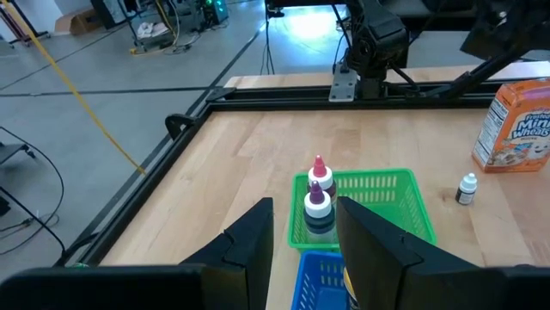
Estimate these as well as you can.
gripper-frame up/down to the green tray at (404,211) (centimetres; positive means up):
-12.7
the green tray at (404,211) ahead of fingertips along the tool axis (centimetres):
21.0
left/right shift for the green tray at (404,211) (centimetres; positive means right):
+14.9
